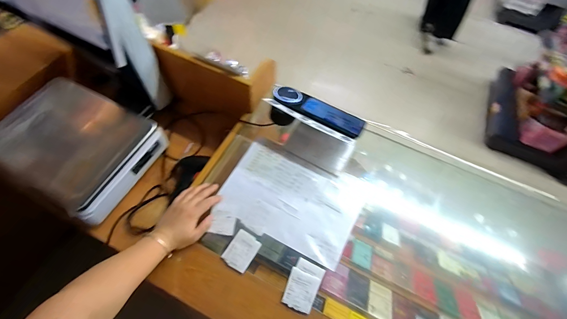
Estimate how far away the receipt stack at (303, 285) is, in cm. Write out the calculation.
Endpoints: (312, 262), (294, 310)
Real span ≈ 9.8 cm
Span in the image = sqrt((312 - 294)^2 + (310 - 262)^2) = 51 px
Focal length ≈ 280 px
Distance from the camera = focal length * real span / span in the image = 280 * 9.8 / 51 = 53.8 cm
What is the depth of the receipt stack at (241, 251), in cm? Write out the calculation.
Endpoints: (252, 235), (230, 267)
Real span ≈ 7.9 cm
Span in the image = sqrt((252 - 230)^2 + (267 - 235)^2) = 39 px
Distance from the camera = focal length * real span / span in the image = 280 * 7.9 / 39 = 56.7 cm
